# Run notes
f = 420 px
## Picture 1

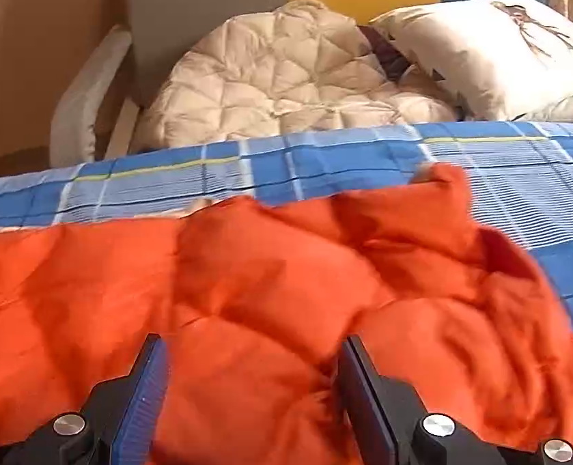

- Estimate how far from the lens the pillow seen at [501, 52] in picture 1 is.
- Roughly 23.8in
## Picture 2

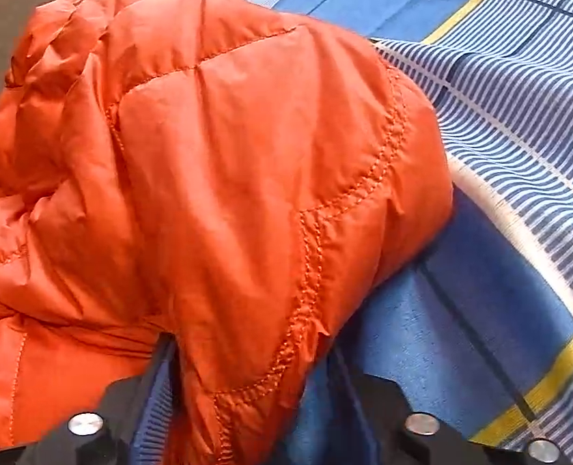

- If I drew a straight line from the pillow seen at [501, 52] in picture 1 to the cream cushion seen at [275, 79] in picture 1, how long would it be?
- Roughly 16.2in
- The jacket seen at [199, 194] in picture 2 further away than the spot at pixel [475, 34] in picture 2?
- No
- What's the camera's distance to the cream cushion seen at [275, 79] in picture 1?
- Roughly 29.5in
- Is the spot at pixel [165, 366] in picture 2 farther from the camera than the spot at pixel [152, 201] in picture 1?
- No
